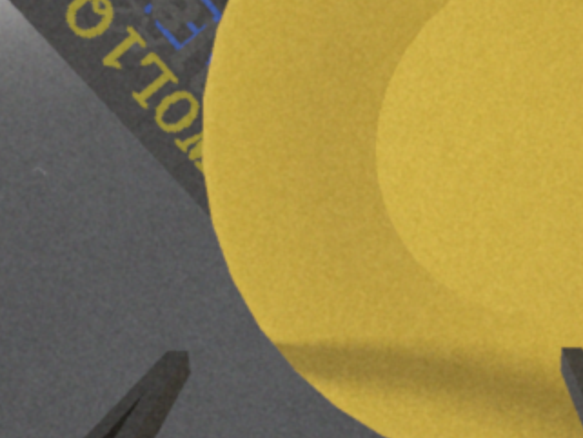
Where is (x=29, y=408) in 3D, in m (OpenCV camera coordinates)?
(-0.071, 0.052, 0.187)

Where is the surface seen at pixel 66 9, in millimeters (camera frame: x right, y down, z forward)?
(-48, -46, 137)

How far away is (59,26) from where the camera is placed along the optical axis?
0.139m

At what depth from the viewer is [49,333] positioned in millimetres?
175

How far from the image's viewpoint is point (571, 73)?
0.115 m

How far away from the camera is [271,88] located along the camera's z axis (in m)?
0.118

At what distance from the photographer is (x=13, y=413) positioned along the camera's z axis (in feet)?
0.618

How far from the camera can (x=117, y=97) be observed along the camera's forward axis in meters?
0.143

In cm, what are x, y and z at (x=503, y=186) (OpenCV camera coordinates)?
(4.8, -0.7, 12.8)

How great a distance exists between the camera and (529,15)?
0.369 ft

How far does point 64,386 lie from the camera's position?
7.13 inches

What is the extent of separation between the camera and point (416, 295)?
0.461 ft
